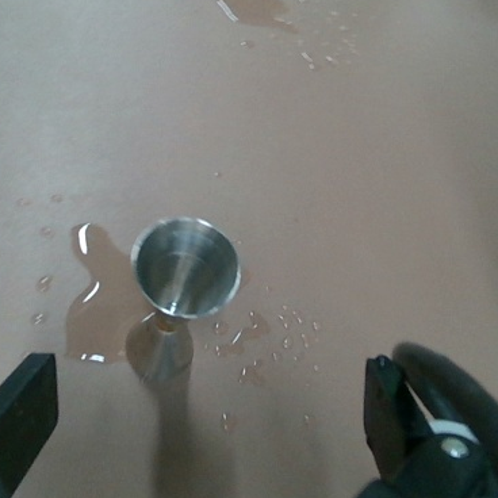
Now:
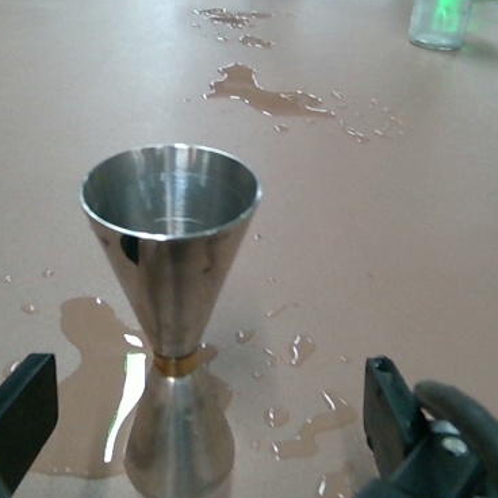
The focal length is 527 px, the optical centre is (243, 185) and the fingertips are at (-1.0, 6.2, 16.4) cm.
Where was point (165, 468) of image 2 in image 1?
[153, 359]
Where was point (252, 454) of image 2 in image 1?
[203, 352]
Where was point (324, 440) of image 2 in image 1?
[248, 345]
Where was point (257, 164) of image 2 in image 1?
[222, 89]
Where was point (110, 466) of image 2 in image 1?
[115, 353]
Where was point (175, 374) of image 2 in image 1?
[167, 329]
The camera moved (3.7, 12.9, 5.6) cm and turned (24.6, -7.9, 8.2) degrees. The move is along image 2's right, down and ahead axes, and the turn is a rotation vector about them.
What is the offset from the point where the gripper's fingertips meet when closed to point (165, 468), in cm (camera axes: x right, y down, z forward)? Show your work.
Match in image 1: (153, 359)
Lens distortion: small
Without the rotation = (153, 359) rotated by (-24.6, 7.9, -8.2) degrees = (264, 679)
Disparity in y = 679 - 468 = 211 px
Pixels from centre = 679 - 185 = 494 px
Depth = (focal length * move down - pixels from centre * move ahead) / disparity = (527 * 12.9 - 494 * 5.6) / 211 = (6798.3 - 2766.4) / 211 = 4031.9 / 211 = 19.1 cm
Right of the camera: about -2.9 cm
Down from the camera: about 10.4 cm
Offset = (right, down, depth) - fingertips = (-2.9, 10.4, 19.1) - (-1.0, 6.2, 16.4) = (-1.9, 4.2, 2.7) cm
Would the fingertips close on that exact spot? no
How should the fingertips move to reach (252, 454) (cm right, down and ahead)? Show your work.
Match in image 1: (203, 352)
Lens distortion: small
Without the rotation = (203, 352) rotated by (-24.6, 7.9, -8.2) degrees = (327, 663)
Disparity in y = 663 - 454 = 209 px
Pixels from centre = 663 - 185 = 478 px
Depth = (focal length * move down - pixels from centre * move ahead) / disparity = (527 * 12.9 - 478 * 5.6) / 209 = (6798.3 - 2676.8) / 209 = 4121.5 / 209 = 19.7 cm
Right of the camera = (x - centre x) * depth / focal length = (252 - 243) * 19.7 / 527 = 0.3 cm
Down from the camera = (y - centre y) * depth / focal length = (454 - 185) * 19.7 / 527 = 10.1 cm
Offset = (right, down, depth) - fingertips = (0.3, 10.1, 19.7) - (-1.0, 6.2, 16.4) = (1.3, 3.9, 3.3) cm
Would the fingertips close on that exact spot? no
